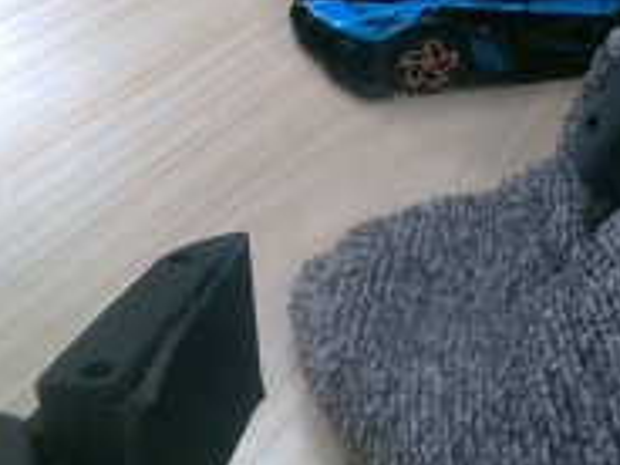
depth at the point at (534, 62)	21.0 centimeters
the point at (193, 183) camera distance	19.2 centimeters
estimated depth of the point at (160, 153)	19.9 centimeters
the point at (197, 85) depth	21.5 centimeters
closest between the point at (611, 385) and the point at (439, 234)	The point at (611, 385)
the point at (21, 234) camera distance	18.2 centimeters
3D dist the point at (534, 62) to the point at (439, 234)	8.9 centimeters
